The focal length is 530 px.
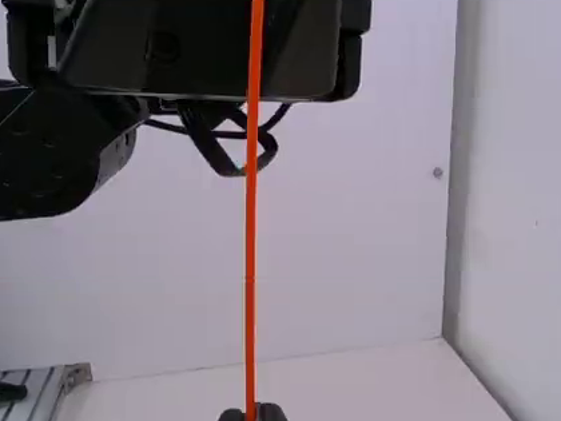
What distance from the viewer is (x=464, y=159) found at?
0.852 meters

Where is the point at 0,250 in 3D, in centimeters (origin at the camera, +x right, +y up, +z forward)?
(-42.5, -6.0, 76.6)

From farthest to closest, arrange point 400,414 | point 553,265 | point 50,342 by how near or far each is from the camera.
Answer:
point 50,342, point 400,414, point 553,265

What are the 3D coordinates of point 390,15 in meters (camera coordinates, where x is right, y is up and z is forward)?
(0.153, 0.273, 0.761)

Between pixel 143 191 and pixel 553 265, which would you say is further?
pixel 143 191

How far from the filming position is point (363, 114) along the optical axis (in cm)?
79.6

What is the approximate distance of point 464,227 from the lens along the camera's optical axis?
0.877 m

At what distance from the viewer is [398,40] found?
0.774 m

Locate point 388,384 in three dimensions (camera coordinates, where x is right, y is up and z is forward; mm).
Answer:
(169, -274, 820)

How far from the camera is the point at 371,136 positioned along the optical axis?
2.658ft

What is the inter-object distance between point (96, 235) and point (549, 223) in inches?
24.53

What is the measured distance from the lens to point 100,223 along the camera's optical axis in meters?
0.775

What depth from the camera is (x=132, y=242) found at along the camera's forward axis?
0.792 metres

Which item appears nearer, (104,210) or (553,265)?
(553,265)

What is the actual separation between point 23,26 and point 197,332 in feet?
2.501

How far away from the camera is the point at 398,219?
2.822 feet

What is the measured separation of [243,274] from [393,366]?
0.291 meters

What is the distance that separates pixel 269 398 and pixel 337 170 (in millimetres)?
368

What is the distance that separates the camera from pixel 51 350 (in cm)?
82.9

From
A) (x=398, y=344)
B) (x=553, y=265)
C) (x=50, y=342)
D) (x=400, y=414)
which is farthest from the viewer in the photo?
(x=398, y=344)

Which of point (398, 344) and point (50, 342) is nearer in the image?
point (50, 342)

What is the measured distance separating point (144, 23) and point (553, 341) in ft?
2.314

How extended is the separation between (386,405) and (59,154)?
0.685 m
